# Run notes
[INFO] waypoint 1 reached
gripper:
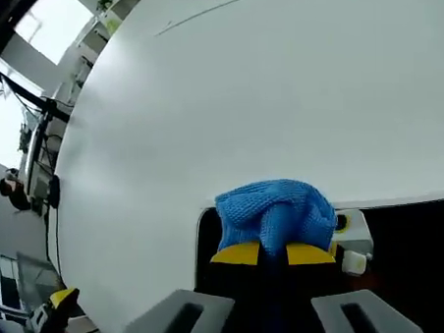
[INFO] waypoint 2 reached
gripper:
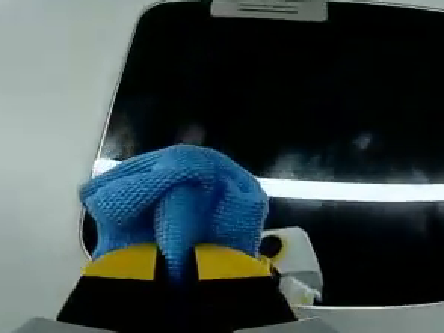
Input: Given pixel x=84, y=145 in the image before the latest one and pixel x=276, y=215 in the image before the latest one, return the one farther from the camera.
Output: pixel x=84, y=145 in the image before the latest one
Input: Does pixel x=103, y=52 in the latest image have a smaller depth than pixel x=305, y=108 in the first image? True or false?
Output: false
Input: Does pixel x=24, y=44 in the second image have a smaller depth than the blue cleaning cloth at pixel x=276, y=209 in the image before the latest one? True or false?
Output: false
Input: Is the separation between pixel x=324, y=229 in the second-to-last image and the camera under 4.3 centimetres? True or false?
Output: false
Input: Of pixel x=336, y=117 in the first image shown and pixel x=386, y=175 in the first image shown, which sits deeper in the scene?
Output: pixel x=336, y=117 in the first image shown
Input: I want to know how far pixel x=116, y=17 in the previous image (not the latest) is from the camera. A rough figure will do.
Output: approx. 249 centimetres
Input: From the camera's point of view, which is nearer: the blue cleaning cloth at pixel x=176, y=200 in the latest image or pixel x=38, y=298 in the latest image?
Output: the blue cleaning cloth at pixel x=176, y=200 in the latest image
